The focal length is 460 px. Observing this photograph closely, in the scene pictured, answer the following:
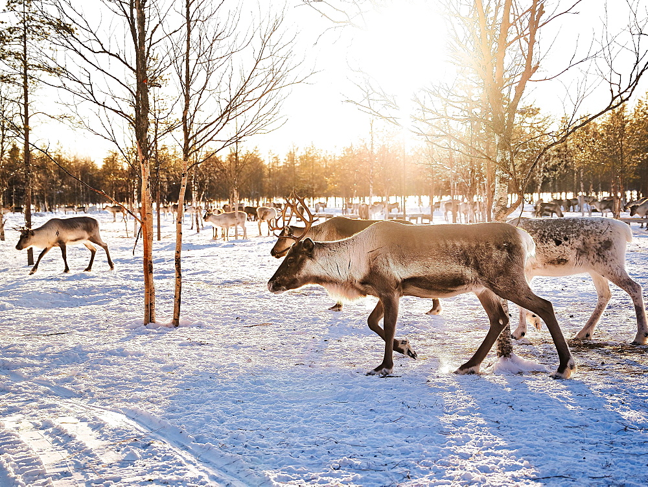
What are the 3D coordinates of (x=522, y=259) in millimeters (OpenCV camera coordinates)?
(2106, 172, 4855)

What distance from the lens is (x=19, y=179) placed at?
4631 cm

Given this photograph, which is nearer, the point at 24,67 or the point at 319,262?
the point at 319,262

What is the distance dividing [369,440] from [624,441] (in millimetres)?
1793

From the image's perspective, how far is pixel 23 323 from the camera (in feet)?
23.8

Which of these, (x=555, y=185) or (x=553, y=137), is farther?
(x=555, y=185)

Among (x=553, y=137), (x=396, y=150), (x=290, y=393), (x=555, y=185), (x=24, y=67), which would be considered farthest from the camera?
(x=555, y=185)

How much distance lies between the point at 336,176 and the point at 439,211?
17.4 meters

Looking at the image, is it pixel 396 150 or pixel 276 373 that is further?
pixel 396 150

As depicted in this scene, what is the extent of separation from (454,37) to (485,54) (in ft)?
1.39

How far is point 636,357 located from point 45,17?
8337 millimetres

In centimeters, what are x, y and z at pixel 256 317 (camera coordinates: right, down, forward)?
(-112, 124, 766)

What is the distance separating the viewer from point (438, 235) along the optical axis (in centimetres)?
505

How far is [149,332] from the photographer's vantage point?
6.70 metres

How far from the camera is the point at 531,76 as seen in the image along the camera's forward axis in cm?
572

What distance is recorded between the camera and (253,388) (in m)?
4.50

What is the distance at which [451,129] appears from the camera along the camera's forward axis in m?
6.15

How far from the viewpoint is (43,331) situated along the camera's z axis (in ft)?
22.3

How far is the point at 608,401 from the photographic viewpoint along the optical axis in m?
3.93

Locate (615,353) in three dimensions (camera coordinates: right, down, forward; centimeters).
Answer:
(339, 127, 532)

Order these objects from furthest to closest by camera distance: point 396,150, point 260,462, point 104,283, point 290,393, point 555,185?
point 555,185, point 396,150, point 104,283, point 290,393, point 260,462

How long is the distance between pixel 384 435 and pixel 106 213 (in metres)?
69.4

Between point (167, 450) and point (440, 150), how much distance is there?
1582 centimetres
